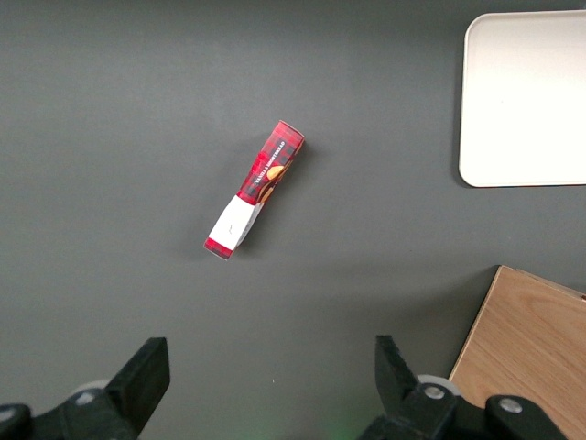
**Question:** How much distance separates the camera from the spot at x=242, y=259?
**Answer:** Estimated at 24.2 inches.

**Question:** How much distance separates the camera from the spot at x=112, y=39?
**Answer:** Estimated at 22.0 inches.

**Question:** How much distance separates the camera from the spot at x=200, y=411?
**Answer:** Estimated at 26.1 inches.

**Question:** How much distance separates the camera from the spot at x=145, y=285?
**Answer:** Estimated at 24.5 inches.

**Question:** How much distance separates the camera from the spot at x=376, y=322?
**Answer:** Estimated at 24.8 inches.

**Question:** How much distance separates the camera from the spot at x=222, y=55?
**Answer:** Estimated at 22.1 inches.

